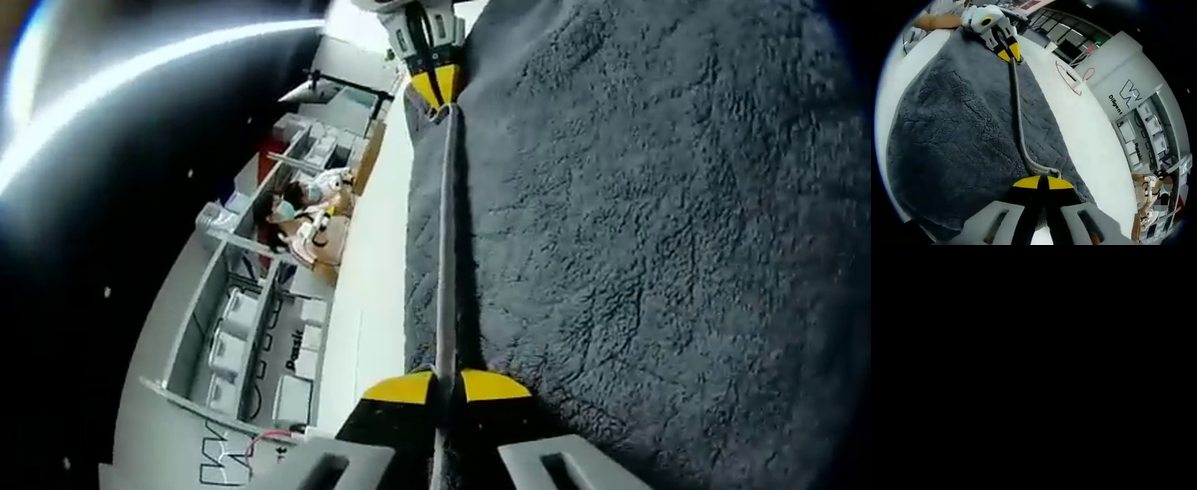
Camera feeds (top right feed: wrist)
- Let me know the depth of pixel (1082, 124).
[A] 11.2 cm
[B] 30.1 cm
[C] 6.8 cm
[D] 18.4 cm
- [B] 30.1 cm
- Could you check if the white worktop at (1084, 122) is closer to the camera than 50 cm?
[A] No
[B] Yes
- [B] Yes
- what depth is pixel (1059, 168) at
[A] 9.3 cm
[B] 21.7 cm
[C] 14.2 cm
- [C] 14.2 cm
- Could you work out the distance between pixel (1031, 50) and the white worktop at (1084, 122)?
[A] 12.0 cm
[B] 75.2 cm
[C] 22.1 cm
[D] 40.8 cm
- [D] 40.8 cm
- Which is at less depth: pixel (1070, 83) or pixel (990, 196)?
[A] pixel (990, 196)
[B] pixel (1070, 83)
- [A] pixel (990, 196)
- Estimate the distance from the camera to pixel (1031, 50).
[A] 41.8 cm
[B] 20.2 cm
[C] 179.5 cm
[D] 86.6 cm
- [A] 41.8 cm
